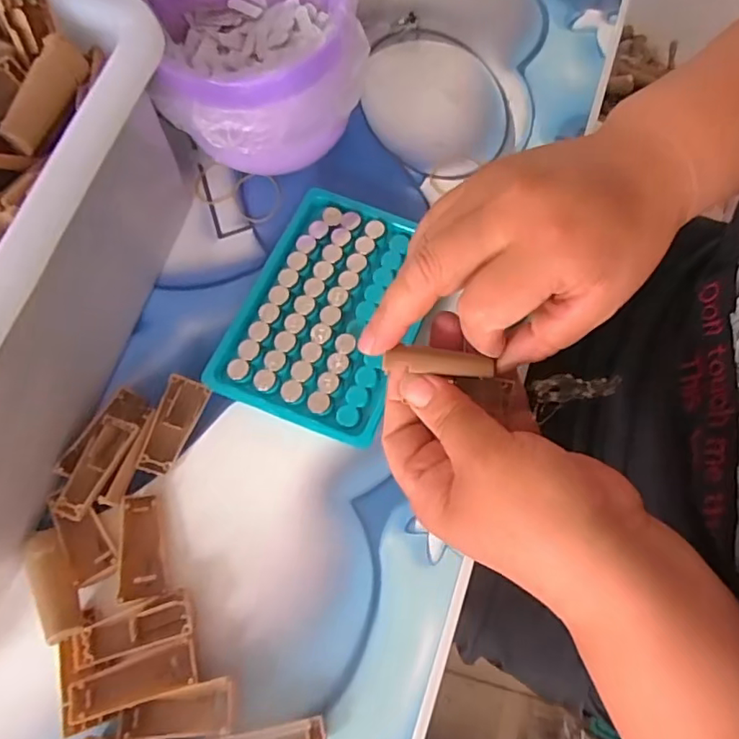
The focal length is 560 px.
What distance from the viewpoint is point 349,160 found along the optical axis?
35.0cm

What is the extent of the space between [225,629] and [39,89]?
0.251 meters

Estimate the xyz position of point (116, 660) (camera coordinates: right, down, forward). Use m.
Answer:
(-0.110, 0.130, 0.275)

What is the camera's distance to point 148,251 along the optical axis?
34.6cm

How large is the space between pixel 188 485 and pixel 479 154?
0.856ft

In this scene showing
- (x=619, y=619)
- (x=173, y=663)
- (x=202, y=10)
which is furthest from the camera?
(x=202, y=10)

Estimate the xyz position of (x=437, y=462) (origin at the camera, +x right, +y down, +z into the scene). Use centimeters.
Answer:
(3.1, 3.9, 24.2)

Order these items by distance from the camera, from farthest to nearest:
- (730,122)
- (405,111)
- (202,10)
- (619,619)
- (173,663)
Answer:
(405,111), (202,10), (173,663), (730,122), (619,619)

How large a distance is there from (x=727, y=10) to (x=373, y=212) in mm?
602

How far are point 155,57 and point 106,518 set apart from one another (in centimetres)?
22.0

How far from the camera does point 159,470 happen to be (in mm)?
306

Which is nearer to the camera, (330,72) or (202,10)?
(330,72)

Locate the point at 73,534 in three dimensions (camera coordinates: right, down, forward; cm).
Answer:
(-14.2, 8.0, 30.3)

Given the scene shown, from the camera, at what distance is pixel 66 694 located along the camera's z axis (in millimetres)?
266

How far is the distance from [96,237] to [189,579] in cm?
18.1

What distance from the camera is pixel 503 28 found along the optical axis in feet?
1.242

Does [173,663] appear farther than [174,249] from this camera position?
No

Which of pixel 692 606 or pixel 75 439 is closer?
pixel 692 606

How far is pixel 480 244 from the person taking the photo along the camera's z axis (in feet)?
0.691

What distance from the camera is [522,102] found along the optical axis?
359mm

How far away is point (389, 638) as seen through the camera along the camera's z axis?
27.8cm

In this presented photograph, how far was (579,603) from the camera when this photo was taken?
19.2cm

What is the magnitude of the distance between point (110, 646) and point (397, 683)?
13.2 cm
